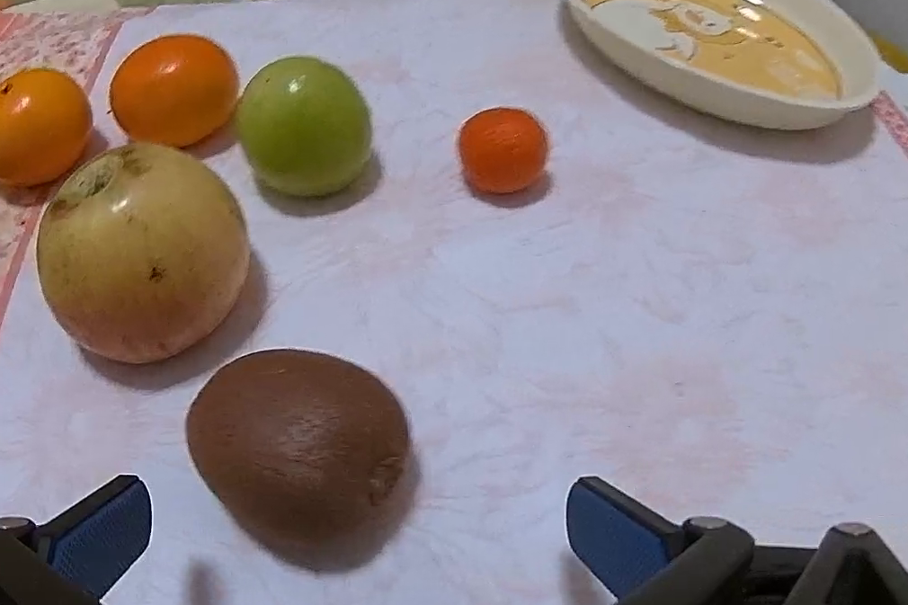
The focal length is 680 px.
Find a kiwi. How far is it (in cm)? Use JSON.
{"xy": [298, 442], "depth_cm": 16.4}
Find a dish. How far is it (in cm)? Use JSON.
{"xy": [707, 24], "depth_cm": 33.5}
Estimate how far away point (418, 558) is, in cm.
18.0
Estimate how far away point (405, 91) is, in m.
0.307
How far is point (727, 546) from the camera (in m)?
0.079
